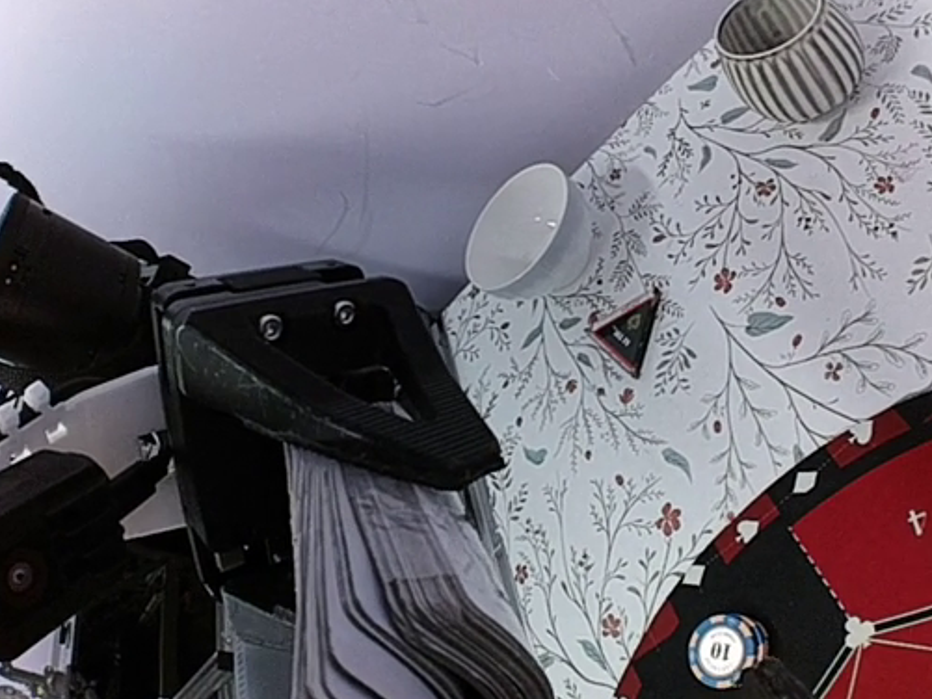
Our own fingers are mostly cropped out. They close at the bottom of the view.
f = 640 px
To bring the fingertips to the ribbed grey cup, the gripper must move 0.147 m to the right, 0.124 m up and 0.334 m forward.
